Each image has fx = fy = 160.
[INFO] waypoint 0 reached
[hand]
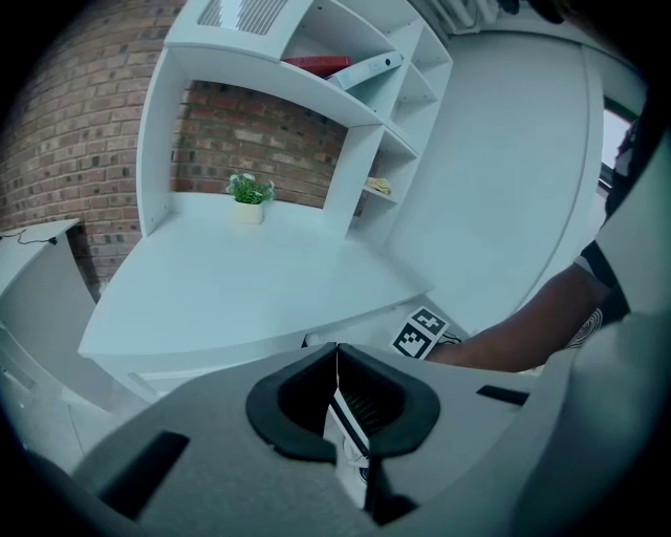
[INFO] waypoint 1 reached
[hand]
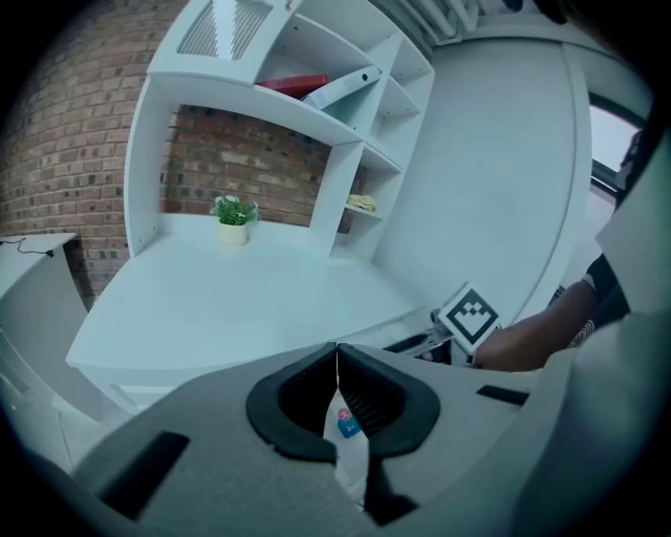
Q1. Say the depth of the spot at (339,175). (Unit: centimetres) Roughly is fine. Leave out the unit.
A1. 62

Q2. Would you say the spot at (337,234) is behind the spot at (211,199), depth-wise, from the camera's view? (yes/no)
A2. yes

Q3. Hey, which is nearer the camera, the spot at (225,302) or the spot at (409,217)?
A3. spot at (225,302)

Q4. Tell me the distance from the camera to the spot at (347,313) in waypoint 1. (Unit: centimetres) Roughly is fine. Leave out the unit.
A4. 42

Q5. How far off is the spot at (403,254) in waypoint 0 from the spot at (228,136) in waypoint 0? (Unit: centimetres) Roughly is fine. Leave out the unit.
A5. 120

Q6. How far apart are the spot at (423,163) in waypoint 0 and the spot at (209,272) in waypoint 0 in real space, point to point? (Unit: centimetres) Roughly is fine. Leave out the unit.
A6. 129

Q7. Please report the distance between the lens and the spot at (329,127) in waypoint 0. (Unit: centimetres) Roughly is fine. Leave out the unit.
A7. 64

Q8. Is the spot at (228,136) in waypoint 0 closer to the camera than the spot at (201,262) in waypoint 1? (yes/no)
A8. no

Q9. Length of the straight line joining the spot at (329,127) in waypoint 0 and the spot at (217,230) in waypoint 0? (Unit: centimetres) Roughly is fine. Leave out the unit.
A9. 70

